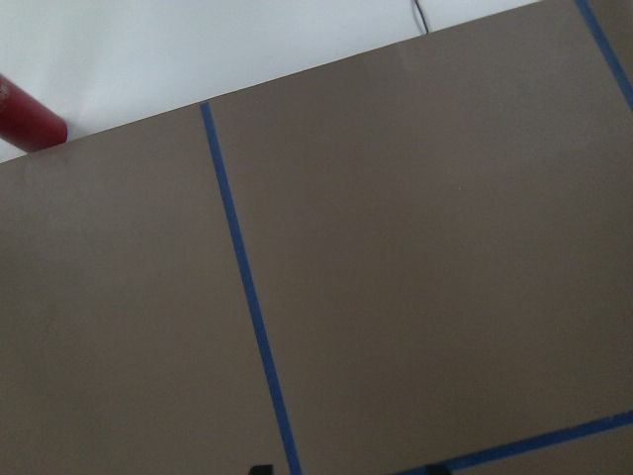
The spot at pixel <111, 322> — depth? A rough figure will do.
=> 42 centimeters
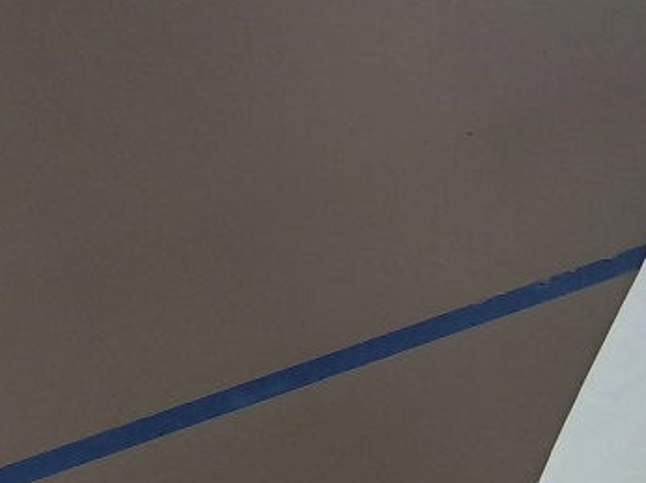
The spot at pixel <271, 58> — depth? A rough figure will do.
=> 40 centimeters
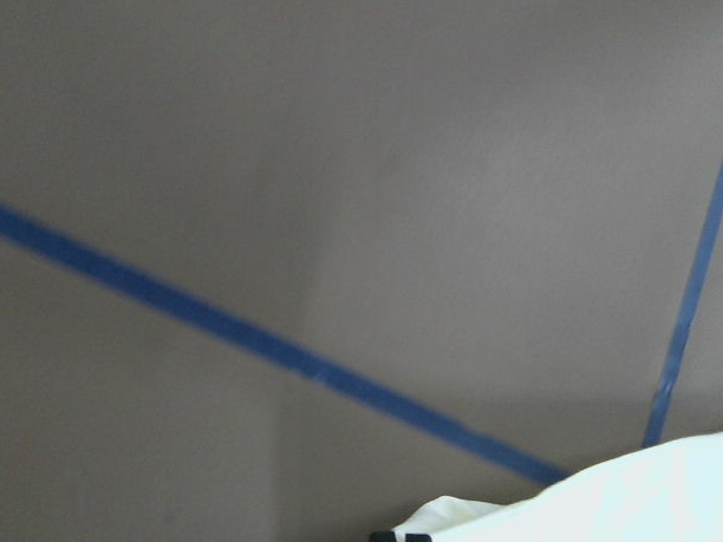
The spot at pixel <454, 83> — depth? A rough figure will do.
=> 25 centimeters
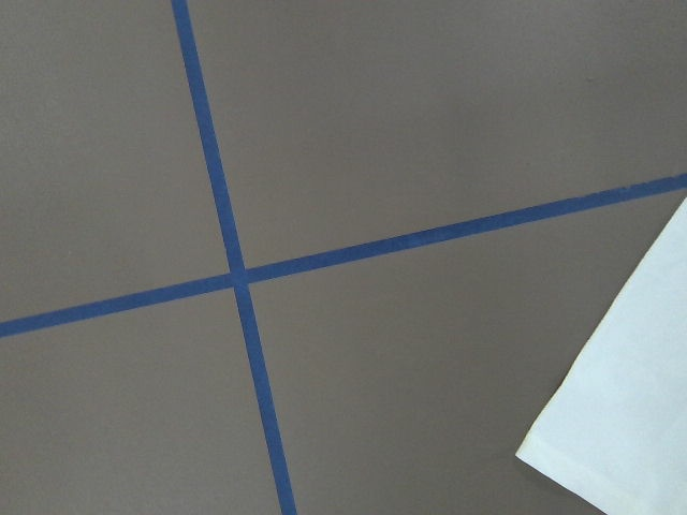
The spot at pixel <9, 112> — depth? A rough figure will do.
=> 33 centimeters
